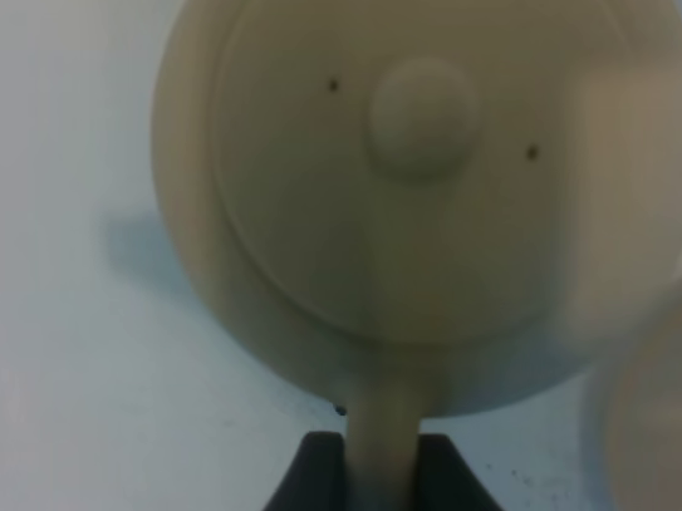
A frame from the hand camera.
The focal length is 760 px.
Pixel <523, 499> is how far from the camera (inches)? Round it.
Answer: 9
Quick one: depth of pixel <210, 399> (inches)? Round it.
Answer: 11
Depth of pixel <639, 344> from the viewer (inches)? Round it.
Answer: 7
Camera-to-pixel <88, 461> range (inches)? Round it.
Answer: 13
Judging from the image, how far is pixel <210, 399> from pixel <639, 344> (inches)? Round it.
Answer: 6
